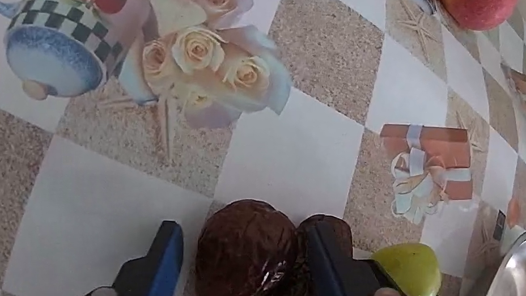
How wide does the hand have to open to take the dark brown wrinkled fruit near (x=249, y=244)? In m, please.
Around 0.042 m.
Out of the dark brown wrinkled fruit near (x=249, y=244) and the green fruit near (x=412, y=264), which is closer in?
The dark brown wrinkled fruit.
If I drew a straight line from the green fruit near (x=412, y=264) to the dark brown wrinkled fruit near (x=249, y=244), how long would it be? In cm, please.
Around 8.3 cm.
